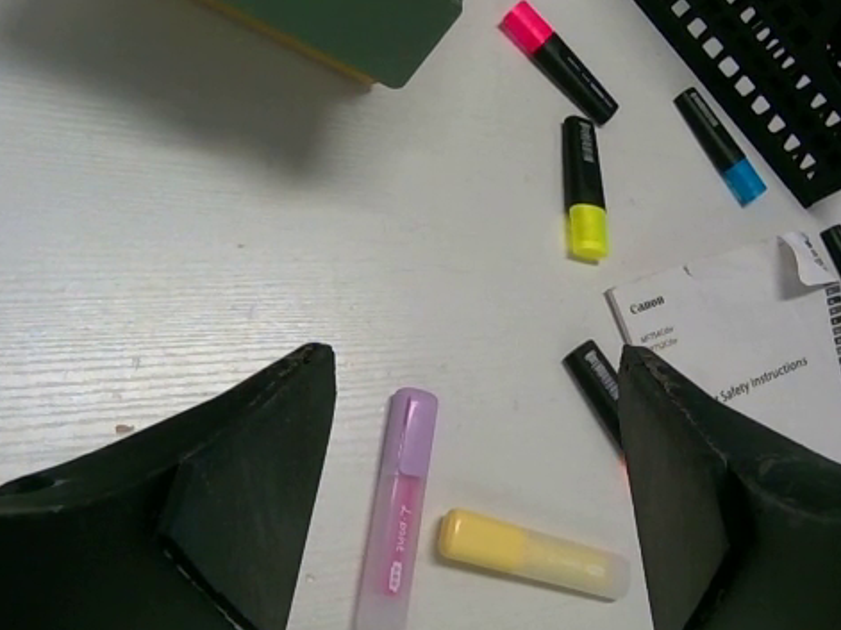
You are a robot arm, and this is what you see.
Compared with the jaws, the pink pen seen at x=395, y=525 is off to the left.
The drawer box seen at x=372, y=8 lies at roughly 29.7 cm from the camera.
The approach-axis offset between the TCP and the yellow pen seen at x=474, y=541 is 3.8 cm.
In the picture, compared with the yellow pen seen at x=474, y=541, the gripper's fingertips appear higher.
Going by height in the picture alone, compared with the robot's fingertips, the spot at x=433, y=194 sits higher.
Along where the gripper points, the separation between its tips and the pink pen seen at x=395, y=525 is 3.9 cm.
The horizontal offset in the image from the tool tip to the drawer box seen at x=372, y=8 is 5.0 cm left.
